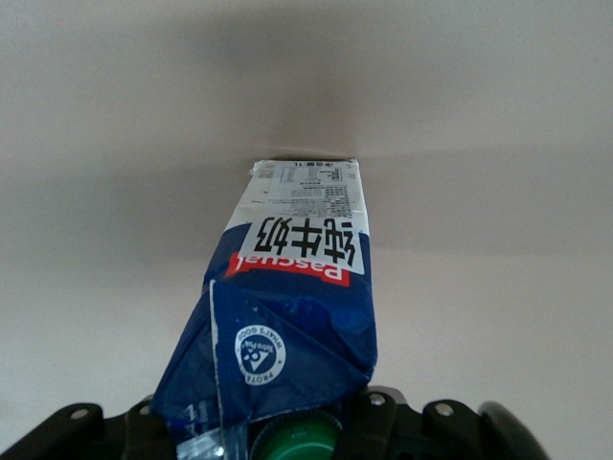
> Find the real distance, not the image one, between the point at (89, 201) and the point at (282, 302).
27.9 cm
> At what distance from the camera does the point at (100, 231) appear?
33.0 cm
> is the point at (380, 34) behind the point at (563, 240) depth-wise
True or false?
false
